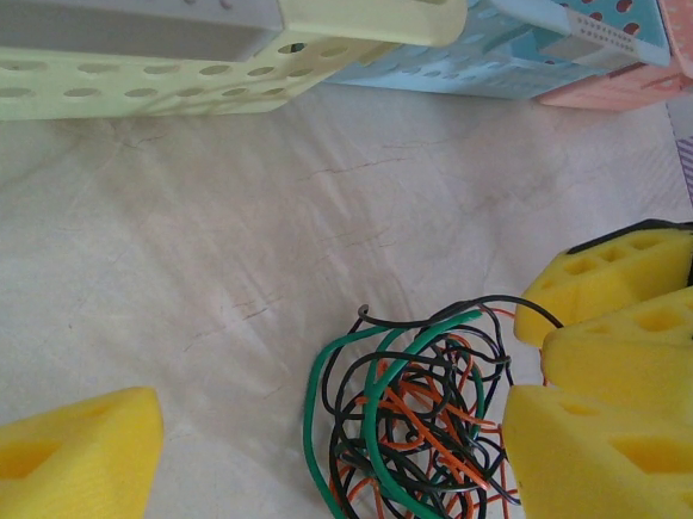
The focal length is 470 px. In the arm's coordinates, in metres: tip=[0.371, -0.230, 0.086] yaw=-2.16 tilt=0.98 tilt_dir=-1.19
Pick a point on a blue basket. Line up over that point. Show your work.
Blue basket: at (564, 14)
Going straight down, the gripper lands at: (192, 401)
Error right in the image ≈ 0.084 m
Error up in the image ≈ 0.126 m
Image right, in the arm's axes = (cos(yaw), sin(yaw)) = (cos(-2.16), sin(-2.16)) = (-0.556, -0.831)
Image up, in the arm's axes = (-sin(yaw), cos(yaw)) = (0.831, -0.556)
Move = error right * image right + error up * image up = 0.084 * (-0.556, -0.831) + 0.126 * (0.831, -0.556) = (0.058, -0.140) m
Target = tip + move = (0.371, -0.230) + (0.058, -0.140) = (0.429, -0.370) m
Distance to move = sqrt(0.058^2 + (-0.140)^2) = 0.152 m
Lined up before moving (within 0.02 m)? 0.152 >= 0.02, so no
